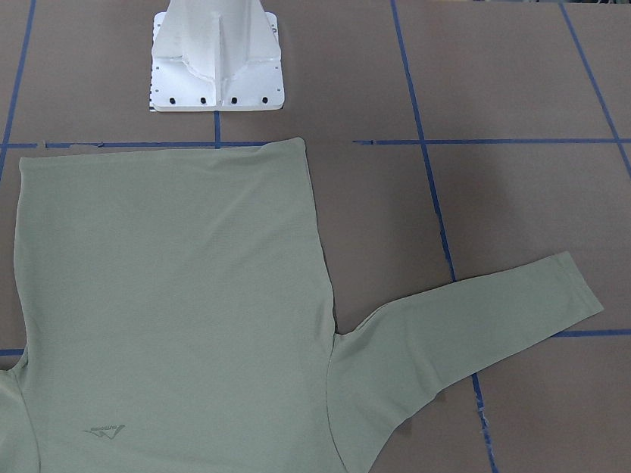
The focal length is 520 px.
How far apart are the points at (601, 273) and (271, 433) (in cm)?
64.5
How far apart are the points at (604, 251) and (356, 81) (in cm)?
56.7
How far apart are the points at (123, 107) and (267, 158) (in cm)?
30.4
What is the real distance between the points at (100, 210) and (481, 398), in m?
0.706
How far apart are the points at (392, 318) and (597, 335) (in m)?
0.347
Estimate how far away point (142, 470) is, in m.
0.749
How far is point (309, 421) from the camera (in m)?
0.783
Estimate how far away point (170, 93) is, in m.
1.024
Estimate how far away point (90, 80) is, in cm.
105.7
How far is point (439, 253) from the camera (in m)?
0.921
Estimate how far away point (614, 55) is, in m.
1.142
